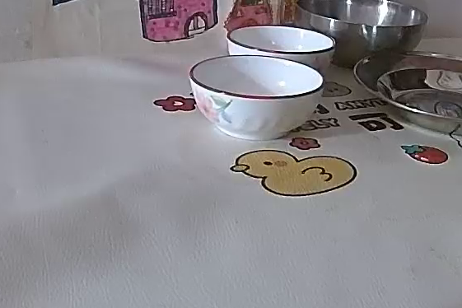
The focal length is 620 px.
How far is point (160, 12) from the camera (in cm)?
56.1
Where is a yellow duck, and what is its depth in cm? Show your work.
Location: (292, 177)
Edges: (232, 168), (352, 181)
Size in pixels = √((352 − 232)² + (181 − 168)²) = 121 px
Physical size ≈ 7.1 cm
Distance from the camera = focal length × physical size / size in pixels = 620 × 7.1 / 121 = 36.4 cm
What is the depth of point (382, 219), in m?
0.33
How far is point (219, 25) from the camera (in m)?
0.59
